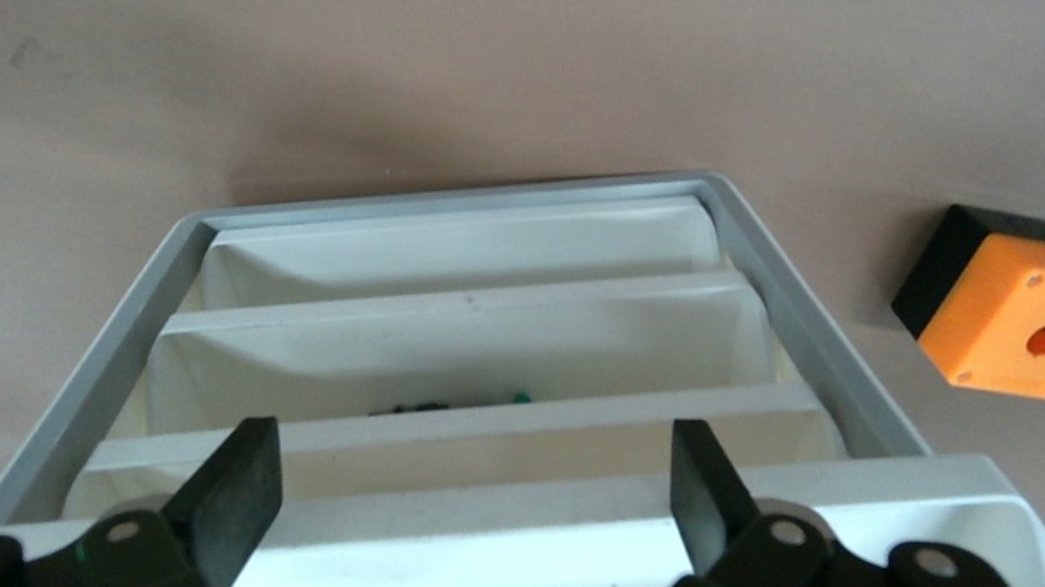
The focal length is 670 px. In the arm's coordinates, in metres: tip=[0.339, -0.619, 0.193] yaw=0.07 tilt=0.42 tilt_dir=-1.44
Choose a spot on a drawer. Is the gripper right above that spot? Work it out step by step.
Drawer: pixel (479, 534)
Going straight down, the gripper lands at: (485, 135)
Error right in the image ≈ 0.000 m
Error up in the image ≈ -0.008 m
Image right, in the arm's axes = (cos(yaw), sin(yaw)) = (cos(0.07), sin(0.07)) = (0.998, 0.070)
Image up, in the arm's axes = (-sin(yaw), cos(yaw)) = (-0.070, 0.998)
Move = error right × image right + error up × image up = 0.000 × (0.998, 0.070) + (-0.008) × (-0.070, 0.998) = (0.001, -0.008) m
Goal = tip + move = (0.339, -0.619) + (0.001, -0.008) = (0.340, -0.627) m
Length of the move = √(0.001² + (-0.008)²) = 0.008 m
Lined up (within 0.02 m)? 0.008 < 0.02, so yes
